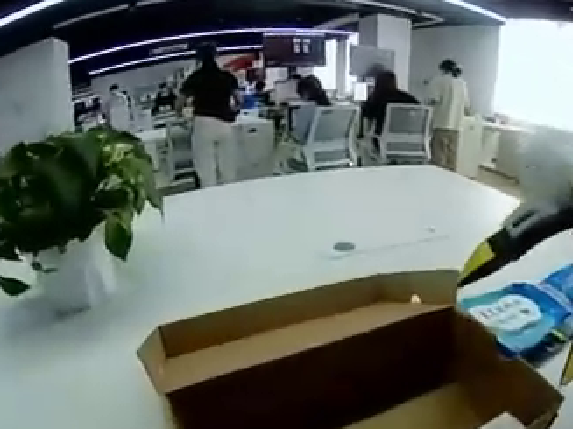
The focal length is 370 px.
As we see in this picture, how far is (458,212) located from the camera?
2.817 feet

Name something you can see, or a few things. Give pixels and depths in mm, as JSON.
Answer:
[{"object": "open cardboard shoe box", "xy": [290, 412], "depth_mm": 294}, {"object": "potted plant", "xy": [62, 202], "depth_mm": 438}]

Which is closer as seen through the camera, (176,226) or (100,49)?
(176,226)

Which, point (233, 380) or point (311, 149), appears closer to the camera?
point (233, 380)

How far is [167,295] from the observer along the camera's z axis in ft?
1.852

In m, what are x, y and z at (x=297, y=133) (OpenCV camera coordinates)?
(0.070, -0.664, 2.984)

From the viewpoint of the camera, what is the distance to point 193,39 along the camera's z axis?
6.100 meters

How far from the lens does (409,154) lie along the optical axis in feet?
10.802

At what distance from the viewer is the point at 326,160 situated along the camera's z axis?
293.3cm

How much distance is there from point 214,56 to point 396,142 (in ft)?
5.697

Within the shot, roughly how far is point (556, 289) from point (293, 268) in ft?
1.381

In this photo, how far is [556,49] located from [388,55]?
96.22 inches

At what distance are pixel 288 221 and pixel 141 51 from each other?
21.406 ft

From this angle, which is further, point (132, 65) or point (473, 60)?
point (132, 65)

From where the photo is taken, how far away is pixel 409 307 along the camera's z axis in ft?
1.232

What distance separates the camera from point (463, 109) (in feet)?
10.858

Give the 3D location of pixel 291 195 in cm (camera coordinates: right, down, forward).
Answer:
(1.3, -5.2, 100.7)

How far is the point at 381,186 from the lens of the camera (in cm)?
106.3
